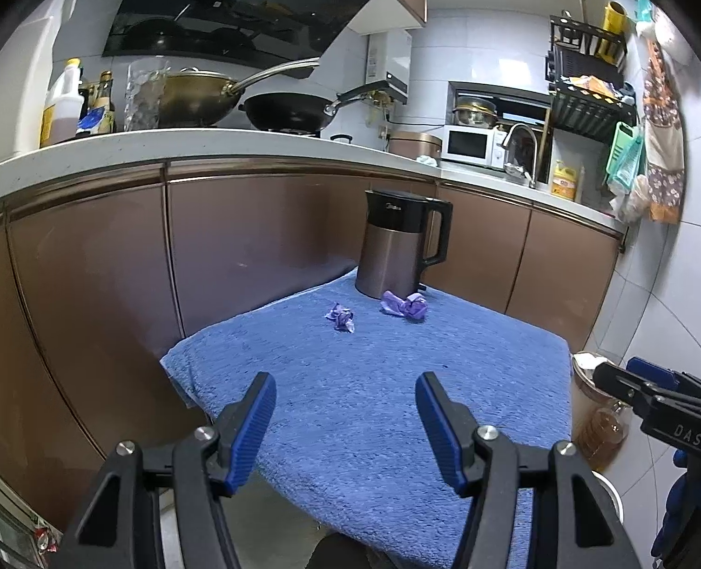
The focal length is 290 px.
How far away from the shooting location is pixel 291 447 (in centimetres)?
27.1

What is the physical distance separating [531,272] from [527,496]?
109.7 cm

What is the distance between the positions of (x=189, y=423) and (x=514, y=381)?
0.62 metres

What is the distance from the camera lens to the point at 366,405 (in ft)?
1.13

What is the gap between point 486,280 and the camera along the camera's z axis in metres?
1.21

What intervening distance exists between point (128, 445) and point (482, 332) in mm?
600

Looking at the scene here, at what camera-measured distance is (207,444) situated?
0.07 metres

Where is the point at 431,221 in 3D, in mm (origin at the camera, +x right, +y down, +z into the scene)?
(199, -156, 676)

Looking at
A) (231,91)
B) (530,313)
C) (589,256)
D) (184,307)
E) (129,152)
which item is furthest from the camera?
(530,313)

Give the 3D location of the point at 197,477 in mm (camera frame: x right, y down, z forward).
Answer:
(-40, 49, 54)

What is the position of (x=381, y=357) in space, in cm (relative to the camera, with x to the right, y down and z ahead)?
(5.0, 11.6, 44.5)

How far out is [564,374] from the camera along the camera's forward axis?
410 mm

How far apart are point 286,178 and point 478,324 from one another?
1.660ft

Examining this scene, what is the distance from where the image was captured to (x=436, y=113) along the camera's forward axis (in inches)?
62.22

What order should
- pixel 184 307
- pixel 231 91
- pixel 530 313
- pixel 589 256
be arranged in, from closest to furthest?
pixel 184 307 < pixel 231 91 < pixel 589 256 < pixel 530 313

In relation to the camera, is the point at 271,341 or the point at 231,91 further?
the point at 231,91

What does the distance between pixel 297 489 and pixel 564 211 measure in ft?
4.20

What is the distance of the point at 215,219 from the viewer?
0.43 metres

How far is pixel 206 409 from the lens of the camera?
315 mm

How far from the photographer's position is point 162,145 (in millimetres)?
305

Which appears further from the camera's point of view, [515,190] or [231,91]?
[515,190]

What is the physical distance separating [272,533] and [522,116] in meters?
2.37

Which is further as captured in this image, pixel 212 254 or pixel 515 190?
pixel 515 190
